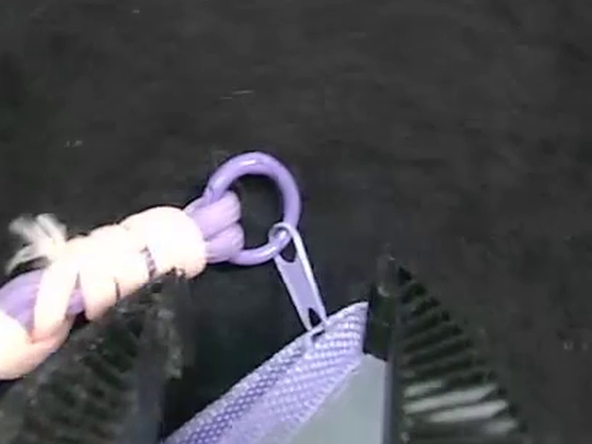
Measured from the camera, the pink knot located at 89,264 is 5 inches away.
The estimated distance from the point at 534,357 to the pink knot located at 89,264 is 5 inches.
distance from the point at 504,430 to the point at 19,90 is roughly 4 inches
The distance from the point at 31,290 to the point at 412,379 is 3 inches.
